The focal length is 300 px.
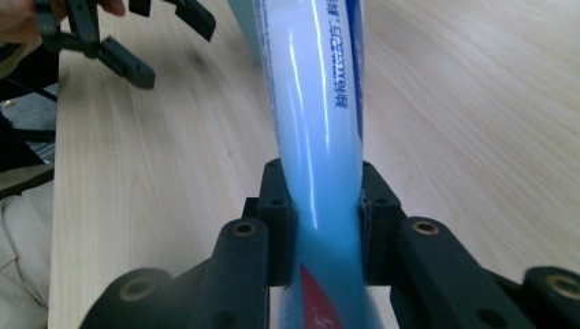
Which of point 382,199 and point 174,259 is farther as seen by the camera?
point 174,259

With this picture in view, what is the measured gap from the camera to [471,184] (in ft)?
0.603

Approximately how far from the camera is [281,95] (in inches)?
3.20

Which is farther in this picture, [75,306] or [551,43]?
[551,43]

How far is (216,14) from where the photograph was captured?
13.88 inches

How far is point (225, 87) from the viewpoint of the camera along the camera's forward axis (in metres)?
0.279

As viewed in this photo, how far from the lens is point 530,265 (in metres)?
0.155

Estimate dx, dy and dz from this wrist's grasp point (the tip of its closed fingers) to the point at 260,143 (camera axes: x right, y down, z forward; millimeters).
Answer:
(-32, -23, 122)

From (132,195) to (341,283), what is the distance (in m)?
0.206

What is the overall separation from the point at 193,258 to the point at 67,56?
340 mm

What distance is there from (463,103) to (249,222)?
8.18 inches

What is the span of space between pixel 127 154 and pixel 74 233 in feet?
0.241

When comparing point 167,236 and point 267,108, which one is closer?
point 167,236

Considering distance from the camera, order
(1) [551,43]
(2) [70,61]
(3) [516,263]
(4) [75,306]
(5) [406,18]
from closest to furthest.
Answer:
(3) [516,263], (4) [75,306], (1) [551,43], (5) [406,18], (2) [70,61]

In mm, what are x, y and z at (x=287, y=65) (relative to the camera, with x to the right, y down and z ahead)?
(0, -26, 79)

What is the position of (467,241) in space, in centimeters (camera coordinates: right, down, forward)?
(10.0, 4.4, 16.7)

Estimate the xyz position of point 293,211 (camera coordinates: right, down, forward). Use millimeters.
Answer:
(1, 13, 82)

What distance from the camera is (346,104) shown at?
7.9 centimetres

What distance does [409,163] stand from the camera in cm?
20.0

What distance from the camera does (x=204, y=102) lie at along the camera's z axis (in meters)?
0.273

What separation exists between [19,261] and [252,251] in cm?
39.3

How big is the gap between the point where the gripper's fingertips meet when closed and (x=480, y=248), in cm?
11.7

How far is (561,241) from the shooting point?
0.158 meters

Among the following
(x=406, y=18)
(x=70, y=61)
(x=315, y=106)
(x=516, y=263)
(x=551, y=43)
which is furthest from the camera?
(x=70, y=61)

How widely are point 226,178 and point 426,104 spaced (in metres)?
0.160

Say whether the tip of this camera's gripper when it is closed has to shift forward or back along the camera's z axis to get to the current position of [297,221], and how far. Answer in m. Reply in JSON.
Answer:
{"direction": "back", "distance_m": 0.031}

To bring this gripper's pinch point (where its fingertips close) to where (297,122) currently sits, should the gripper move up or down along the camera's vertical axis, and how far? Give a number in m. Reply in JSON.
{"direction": "up", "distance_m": 0.018}
